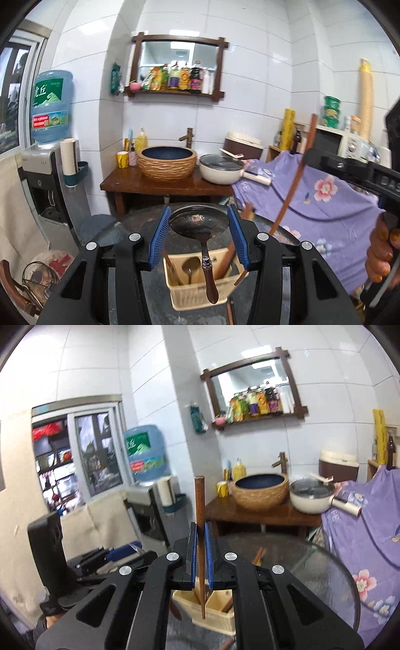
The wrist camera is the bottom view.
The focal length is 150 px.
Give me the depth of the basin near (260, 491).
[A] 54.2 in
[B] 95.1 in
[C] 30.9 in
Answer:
C
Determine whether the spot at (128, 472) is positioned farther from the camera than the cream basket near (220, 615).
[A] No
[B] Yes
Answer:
B
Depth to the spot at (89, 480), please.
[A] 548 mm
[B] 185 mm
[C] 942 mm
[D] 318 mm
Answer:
C
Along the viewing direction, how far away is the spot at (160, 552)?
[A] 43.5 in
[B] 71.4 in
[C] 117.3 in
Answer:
A
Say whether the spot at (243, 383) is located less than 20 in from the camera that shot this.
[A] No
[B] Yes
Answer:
A
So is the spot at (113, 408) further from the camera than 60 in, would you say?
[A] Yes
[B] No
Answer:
B
